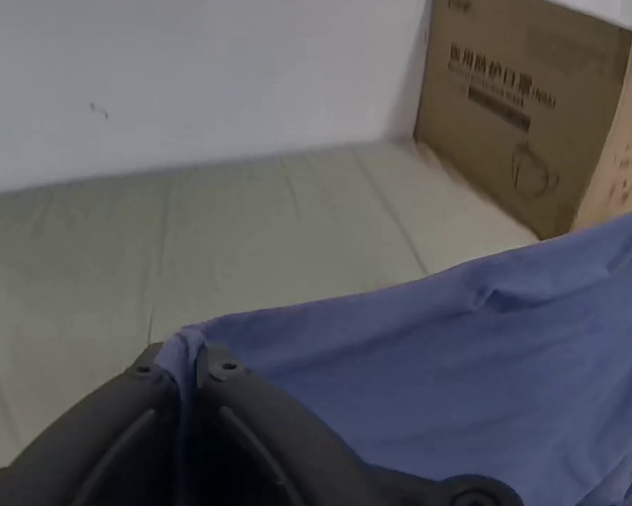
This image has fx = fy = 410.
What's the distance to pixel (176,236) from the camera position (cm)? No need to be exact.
75 centimeters
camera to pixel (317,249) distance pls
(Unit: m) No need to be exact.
0.78 meters
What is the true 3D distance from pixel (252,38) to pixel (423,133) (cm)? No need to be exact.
63 centimeters
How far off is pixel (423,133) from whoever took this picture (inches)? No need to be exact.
49 inches
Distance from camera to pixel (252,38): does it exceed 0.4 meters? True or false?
True
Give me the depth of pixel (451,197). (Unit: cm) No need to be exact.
100 centimeters
